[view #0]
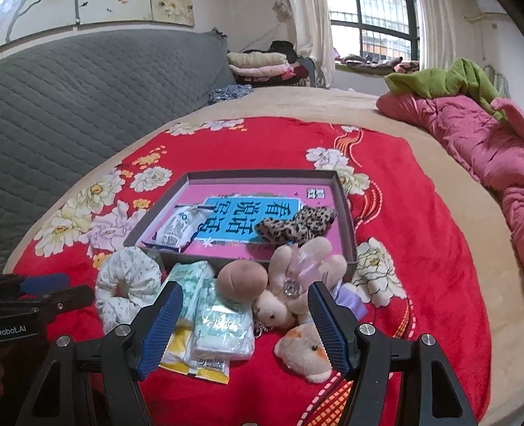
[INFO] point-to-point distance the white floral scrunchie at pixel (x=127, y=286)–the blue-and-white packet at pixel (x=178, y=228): 10.7cm
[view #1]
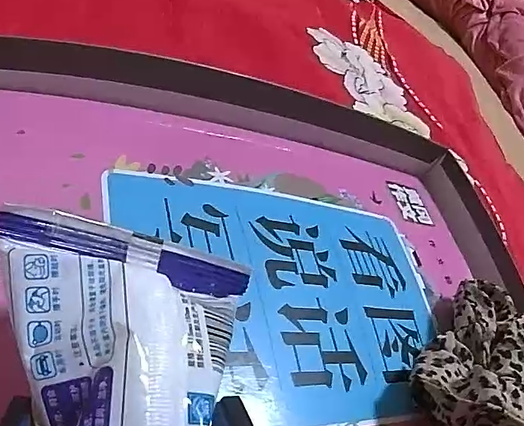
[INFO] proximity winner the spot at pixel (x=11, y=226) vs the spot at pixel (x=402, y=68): The spot at pixel (x=11, y=226)
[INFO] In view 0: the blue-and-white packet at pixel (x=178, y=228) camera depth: 28.4cm
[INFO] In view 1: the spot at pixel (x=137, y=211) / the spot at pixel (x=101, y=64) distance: 7.8cm
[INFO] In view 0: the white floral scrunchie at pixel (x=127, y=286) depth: 20.2cm
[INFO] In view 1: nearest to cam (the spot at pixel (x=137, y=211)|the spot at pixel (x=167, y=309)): The spot at pixel (x=167, y=309)
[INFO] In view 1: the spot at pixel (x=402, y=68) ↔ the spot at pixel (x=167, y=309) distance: 44.0cm
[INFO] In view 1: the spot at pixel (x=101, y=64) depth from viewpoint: 20.1cm
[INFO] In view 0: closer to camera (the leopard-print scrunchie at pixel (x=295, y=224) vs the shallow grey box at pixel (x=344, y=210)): The leopard-print scrunchie
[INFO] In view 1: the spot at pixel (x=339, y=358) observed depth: 17.9cm
